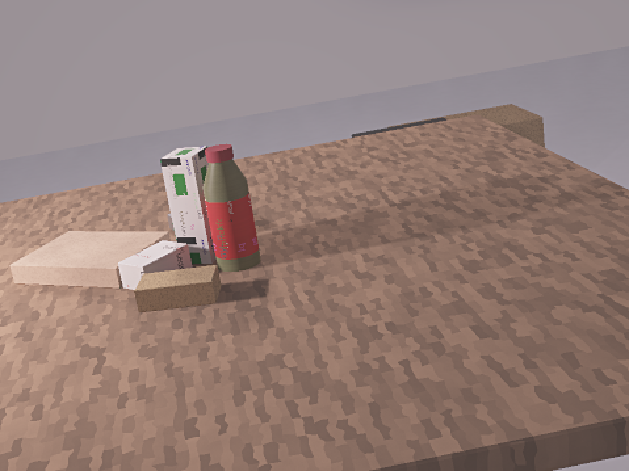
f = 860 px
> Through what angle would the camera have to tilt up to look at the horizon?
20 degrees
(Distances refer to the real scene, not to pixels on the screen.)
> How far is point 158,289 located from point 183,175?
149mm
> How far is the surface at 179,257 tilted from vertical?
1 degree
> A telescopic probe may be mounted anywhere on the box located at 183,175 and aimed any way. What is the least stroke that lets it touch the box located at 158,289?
71mm
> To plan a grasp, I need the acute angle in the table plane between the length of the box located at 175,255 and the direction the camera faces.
39 degrees
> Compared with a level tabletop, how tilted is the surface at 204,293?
90 degrees
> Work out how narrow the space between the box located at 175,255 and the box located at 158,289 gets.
5mm
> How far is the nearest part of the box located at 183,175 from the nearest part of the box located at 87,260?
34mm
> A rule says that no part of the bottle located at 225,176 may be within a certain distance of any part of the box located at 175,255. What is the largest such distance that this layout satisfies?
30mm
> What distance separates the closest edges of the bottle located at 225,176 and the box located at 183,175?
9mm
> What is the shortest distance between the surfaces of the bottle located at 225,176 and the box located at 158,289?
39mm
